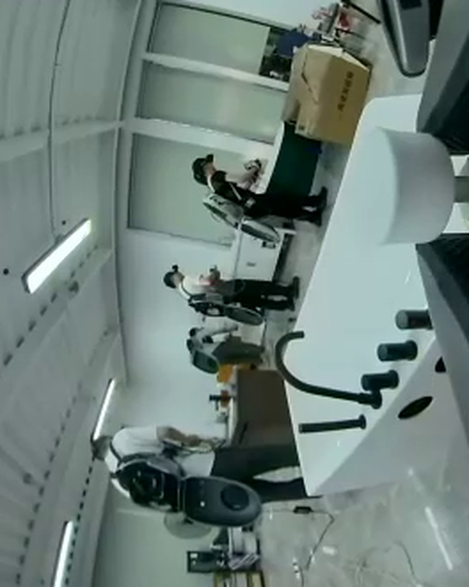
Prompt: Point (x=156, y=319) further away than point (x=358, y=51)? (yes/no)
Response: Yes

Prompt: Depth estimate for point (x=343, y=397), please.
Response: Relative to the camera, point (x=343, y=397) sits at a depth of 0.69 m.

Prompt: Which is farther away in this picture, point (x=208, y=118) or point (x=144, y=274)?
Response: Of point (x=208, y=118) and point (x=144, y=274), the camera is farther from point (x=144, y=274).

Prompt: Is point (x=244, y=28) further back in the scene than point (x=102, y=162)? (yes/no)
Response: No

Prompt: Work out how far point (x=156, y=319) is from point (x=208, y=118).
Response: Going straight from point (x=156, y=319) to point (x=208, y=118) covers 3.75 m.

